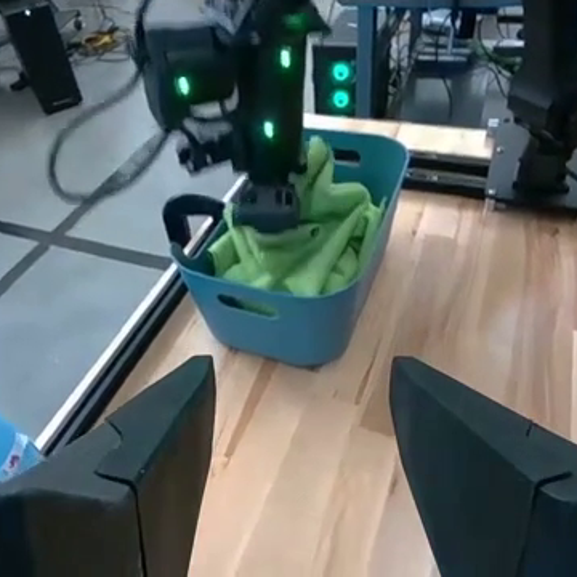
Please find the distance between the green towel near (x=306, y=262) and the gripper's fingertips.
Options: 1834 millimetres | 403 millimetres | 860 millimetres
403 millimetres
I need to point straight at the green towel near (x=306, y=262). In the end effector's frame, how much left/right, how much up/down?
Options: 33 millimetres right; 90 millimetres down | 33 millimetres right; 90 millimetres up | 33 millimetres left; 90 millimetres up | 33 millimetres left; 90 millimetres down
33 millimetres right; 90 millimetres down
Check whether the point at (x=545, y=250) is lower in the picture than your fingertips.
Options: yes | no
no
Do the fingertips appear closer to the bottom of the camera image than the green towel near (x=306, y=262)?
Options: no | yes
yes
